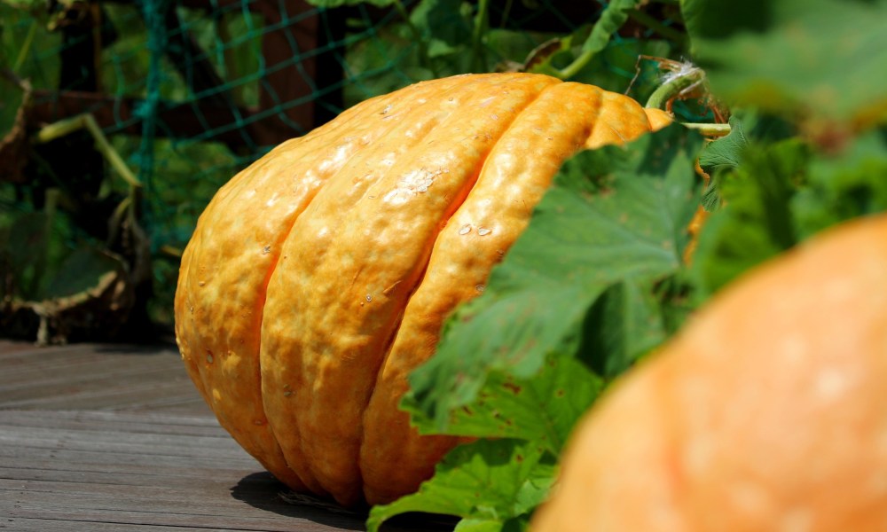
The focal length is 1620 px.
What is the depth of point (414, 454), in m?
1.307
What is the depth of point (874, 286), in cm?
73.6
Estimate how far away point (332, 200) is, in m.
1.333
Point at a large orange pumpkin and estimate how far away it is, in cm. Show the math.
Position in the image: (371, 265)
Opposite edges: (229, 428), (530, 77)
Span in the image = sqrt((530 - 229)^2 + (428 - 77)^2) = 462 px
Physical span ≈ 38.2 cm
Distance from the camera = focal length * physical span / span in the image = 1620 * 38.2 / 462 = 133.9 cm
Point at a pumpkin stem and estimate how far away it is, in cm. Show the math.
Position in the image: (676, 87)
Opposite edges: (647, 106), (701, 68)
Span in the image = sqrt((701 - 647)^2 + (106 - 68)^2) = 66 px
Physical span ≈ 6.1 cm
Distance from the camera = focal length * physical span / span in the image = 1620 * 6.1 / 66 = 149.7 cm
